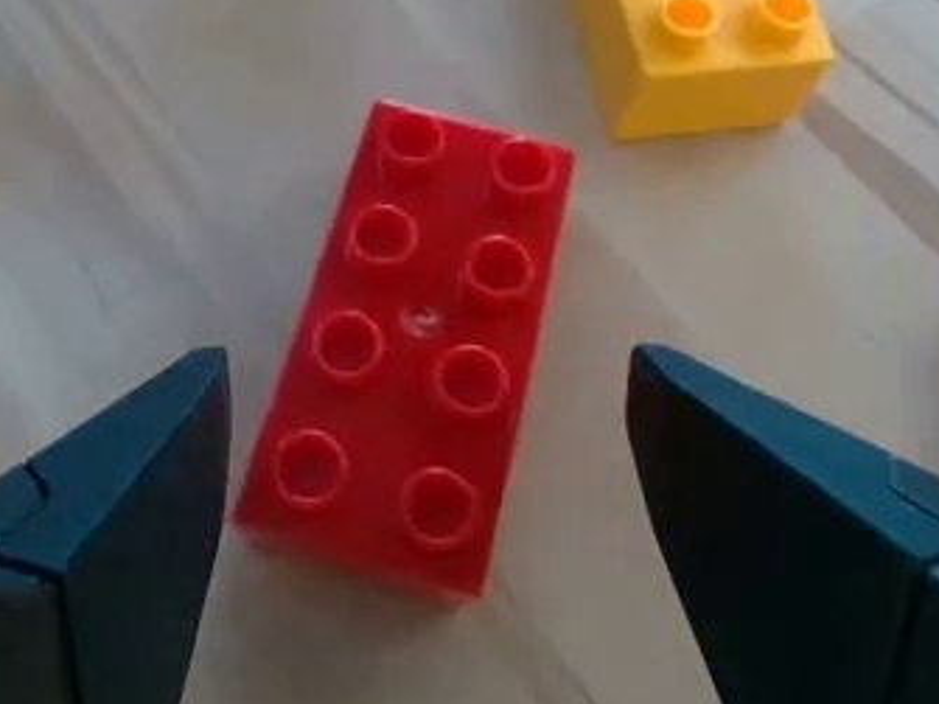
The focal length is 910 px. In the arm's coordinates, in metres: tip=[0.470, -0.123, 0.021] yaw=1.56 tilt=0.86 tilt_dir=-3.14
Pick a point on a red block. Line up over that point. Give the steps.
Red block: pixel (416, 346)
Spot straight below the gripper: (437, 401)
Error right in the picture ≈ -0.002 m
Error up in the picture ≈ 0.008 m
Picture right, in the arm's axes = (cos(yaw), sin(yaw)) = (cos(1.56), sin(1.56)) = (0.011, 1.000)
Picture up, in the arm's axes = (-sin(yaw), cos(yaw)) = (-1.000, 0.011)
Move = error right * picture right + error up * picture up = -0.002 * (0.011, 1.000) + 0.008 * (-1.000, 0.011) = (-0.008, -0.002) m
Target = tip + move = (0.470, -0.123) + (-0.008, -0.002) = (0.462, -0.125) m
Length of the move = sqrt((-0.008)^2 + (-0.002)^2) = 0.008 m
Already lined up (within 0.02 m)? 0.008 < 0.02, so yes
